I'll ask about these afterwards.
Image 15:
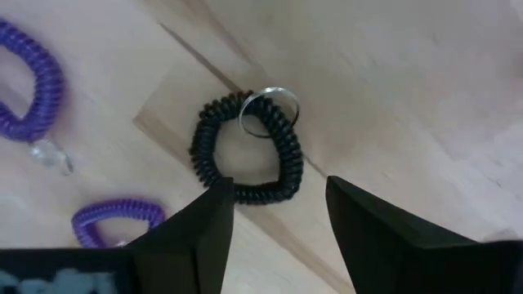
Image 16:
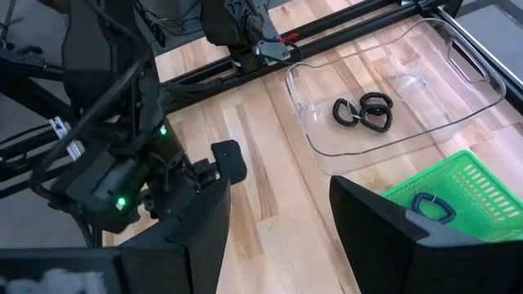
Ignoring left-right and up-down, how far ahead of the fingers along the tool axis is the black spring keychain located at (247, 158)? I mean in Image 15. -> About 1.7 centimeters
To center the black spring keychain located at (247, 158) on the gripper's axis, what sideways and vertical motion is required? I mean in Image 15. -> 1.6 centimeters to the left / 0.8 centimeters up
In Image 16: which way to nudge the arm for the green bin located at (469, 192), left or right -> Right
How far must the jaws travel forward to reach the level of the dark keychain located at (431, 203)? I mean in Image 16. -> About 23.3 centimeters
